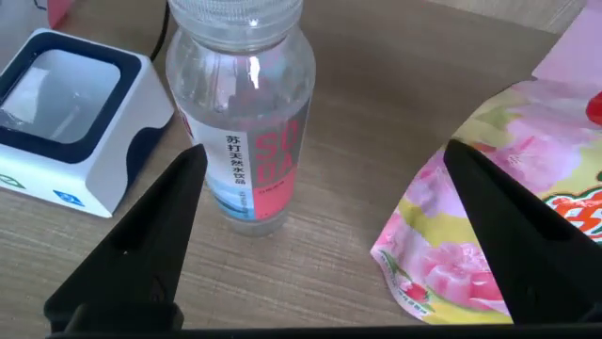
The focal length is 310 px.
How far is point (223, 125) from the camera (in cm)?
11.2
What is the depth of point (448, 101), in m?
0.334
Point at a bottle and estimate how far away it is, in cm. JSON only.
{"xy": [241, 61], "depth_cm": 9.8}
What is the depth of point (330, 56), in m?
0.345
